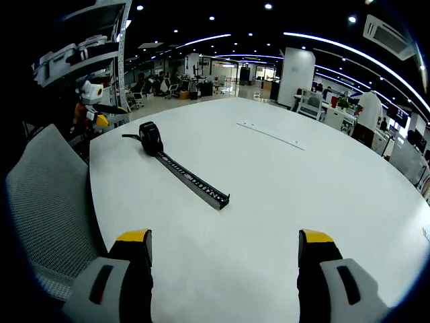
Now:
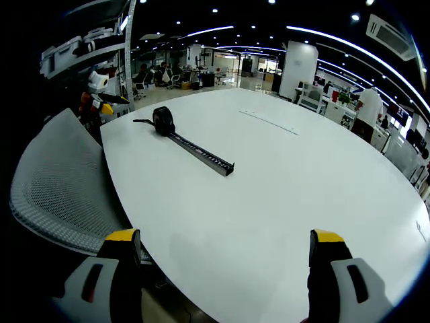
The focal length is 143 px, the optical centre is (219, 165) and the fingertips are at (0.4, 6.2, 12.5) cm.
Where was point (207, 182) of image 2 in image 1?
[196, 218]
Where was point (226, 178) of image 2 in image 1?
[220, 212]
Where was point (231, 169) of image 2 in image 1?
[226, 202]
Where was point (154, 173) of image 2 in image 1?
[138, 203]
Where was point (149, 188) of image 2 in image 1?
[131, 222]
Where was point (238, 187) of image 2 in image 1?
[233, 222]
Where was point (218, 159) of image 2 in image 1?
[210, 187]
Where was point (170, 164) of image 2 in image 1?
[155, 192]
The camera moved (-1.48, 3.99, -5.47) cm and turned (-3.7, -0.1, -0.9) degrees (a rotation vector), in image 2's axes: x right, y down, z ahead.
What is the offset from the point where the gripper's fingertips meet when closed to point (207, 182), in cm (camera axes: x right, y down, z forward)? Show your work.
Match in image 1: (196, 218)
Lens distortion: too large to triangulate
Depth ≈ 29.4 cm
Right of the camera ≈ -2.6 cm
Down from the camera ≈ 3.6 cm
From the fingertips = (right, down, depth) - fingertips = (-2.6, 3.6, 29.4) - (0.4, 6.2, 12.5) = (-3.0, -2.6, 16.9) cm
Would closing now pinch that exact spot? no
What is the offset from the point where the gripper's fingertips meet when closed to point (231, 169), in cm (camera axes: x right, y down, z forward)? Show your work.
Match in image 1: (226, 202)
Lens distortion: small
Corrected for the turn = (226, 202) rotated by (3.7, 0.1, 0.9) degrees = (226, 192)
Shift in y = 192 - 169 = 23 px
Pixels from centre = 192 - 165 = 27 px
Depth = (focal length × move down - pixels from centre × move ahead) / shift = (143 × 3.99 - 27 × (-5.47)) / 23 = (570.57 - (-147.69)) / 23 = 718.26 / 23 = 31.2 cm
Right of the camera ≈ 2.6 cm
Down from the camera ≈ 1.1 cm
From the fingertips = (right, down, depth) - fingertips = (2.6, 1.1, 31.2) - (0.4, 6.2, 12.5) = (2.2, -5.1, 18.7) cm
Would closing now pinch that exact spot? no
